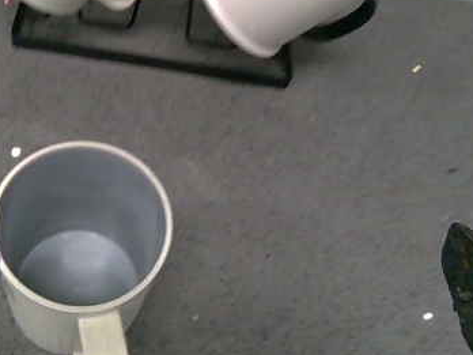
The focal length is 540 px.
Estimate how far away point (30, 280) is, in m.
0.312
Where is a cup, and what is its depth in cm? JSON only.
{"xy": [82, 211], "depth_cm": 32.2}
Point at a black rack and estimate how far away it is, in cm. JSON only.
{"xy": [89, 36], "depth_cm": 43.2}
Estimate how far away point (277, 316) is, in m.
0.325
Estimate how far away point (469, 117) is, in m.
0.459
